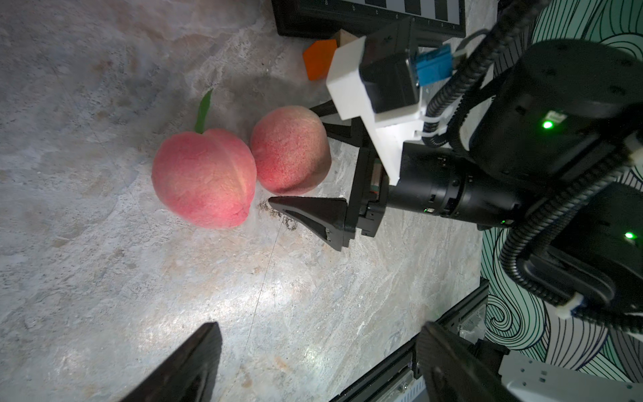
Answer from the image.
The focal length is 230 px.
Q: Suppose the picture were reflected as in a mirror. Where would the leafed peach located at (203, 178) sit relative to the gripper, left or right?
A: right
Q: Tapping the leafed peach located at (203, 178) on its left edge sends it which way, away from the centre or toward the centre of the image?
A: toward the centre
